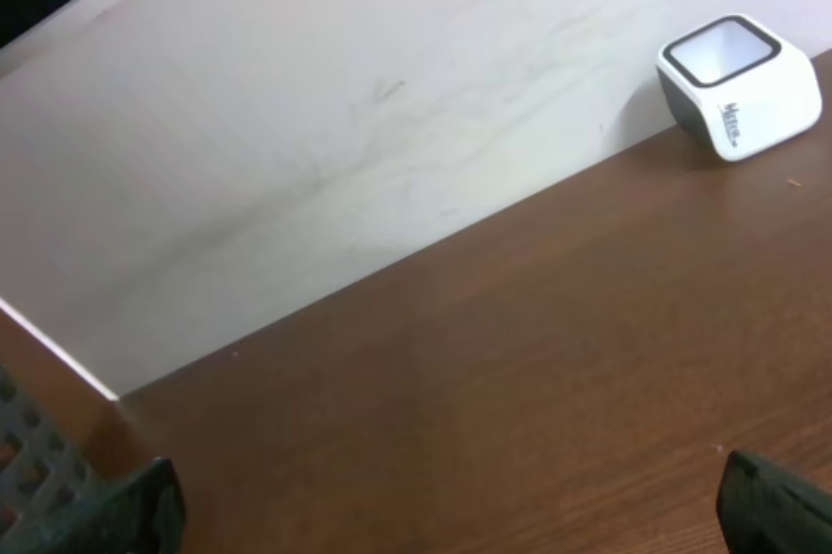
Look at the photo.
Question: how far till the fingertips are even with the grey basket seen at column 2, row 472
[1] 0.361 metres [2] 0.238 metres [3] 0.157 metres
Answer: [3] 0.157 metres

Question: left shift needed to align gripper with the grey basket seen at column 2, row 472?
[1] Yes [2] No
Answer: [1] Yes

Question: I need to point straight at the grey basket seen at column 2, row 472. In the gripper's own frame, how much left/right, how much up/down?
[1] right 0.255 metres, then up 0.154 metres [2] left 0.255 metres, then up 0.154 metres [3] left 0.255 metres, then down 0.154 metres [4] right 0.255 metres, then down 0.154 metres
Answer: [3] left 0.255 metres, then down 0.154 metres

